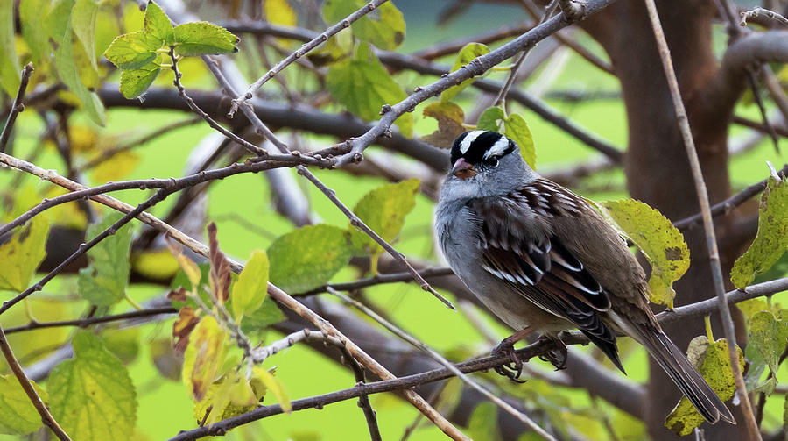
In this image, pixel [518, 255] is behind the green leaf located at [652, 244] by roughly 11cm.
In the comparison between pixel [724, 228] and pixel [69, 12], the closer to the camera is pixel [69, 12].
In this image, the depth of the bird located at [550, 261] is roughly 52cm.
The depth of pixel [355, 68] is 51cm.
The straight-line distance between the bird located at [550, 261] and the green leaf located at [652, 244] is 10cm.
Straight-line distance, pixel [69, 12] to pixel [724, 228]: 31cm.
